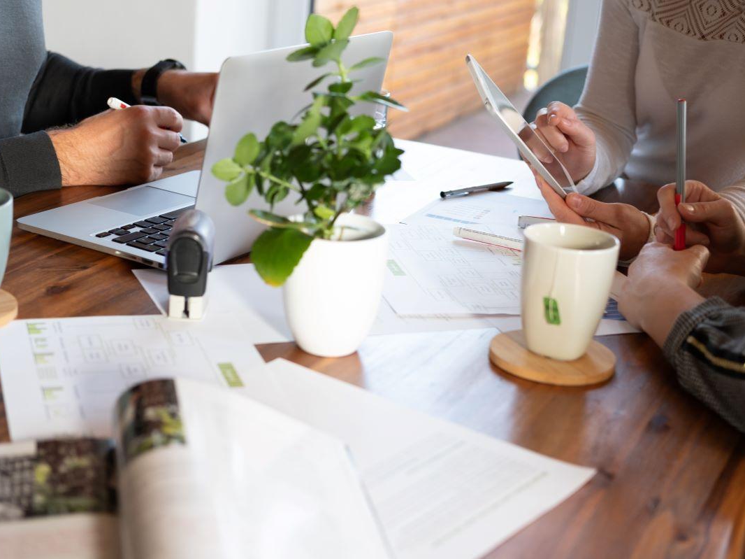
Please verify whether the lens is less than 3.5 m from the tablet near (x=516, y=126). Yes.
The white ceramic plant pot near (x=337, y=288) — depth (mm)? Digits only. 1119
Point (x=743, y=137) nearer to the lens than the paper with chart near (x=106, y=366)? No.
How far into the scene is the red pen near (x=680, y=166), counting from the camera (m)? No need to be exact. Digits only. 1.36
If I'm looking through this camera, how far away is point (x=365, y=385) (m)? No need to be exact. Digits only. 1.11
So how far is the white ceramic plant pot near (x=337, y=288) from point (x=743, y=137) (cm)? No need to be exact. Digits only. 89
